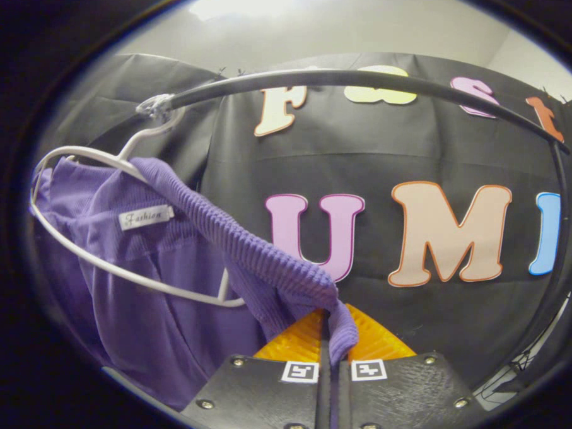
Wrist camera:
### Do you think the spot at x=241, y=132 or the spot at x=344, y=204 is closer to the camera?
the spot at x=344, y=204

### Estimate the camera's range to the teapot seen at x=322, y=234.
not found

### Point to a black rail.
x=371, y=79

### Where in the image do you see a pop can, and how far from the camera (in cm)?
not in the image

